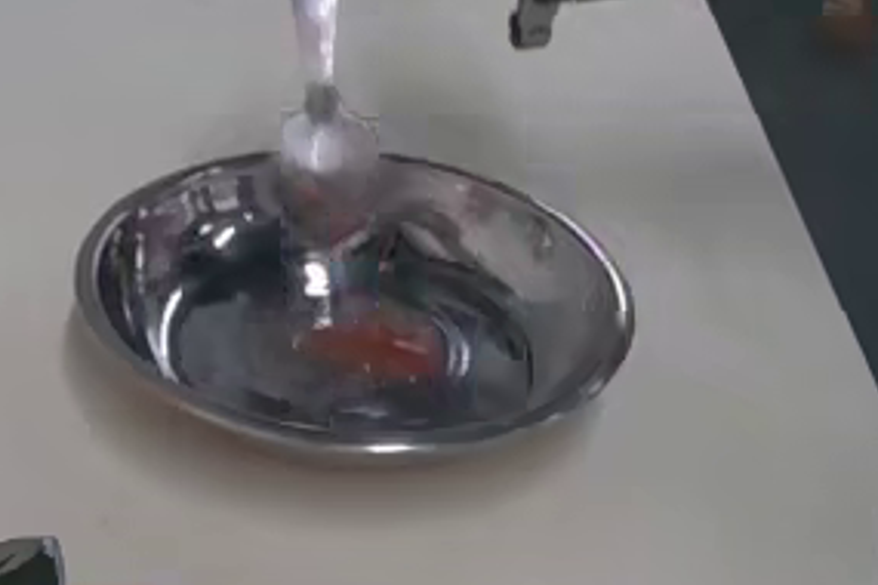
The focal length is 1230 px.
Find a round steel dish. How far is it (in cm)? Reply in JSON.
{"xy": [472, 321], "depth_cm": 32.5}
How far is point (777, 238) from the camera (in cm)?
38.4
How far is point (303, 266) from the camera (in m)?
0.336
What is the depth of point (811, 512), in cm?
28.4
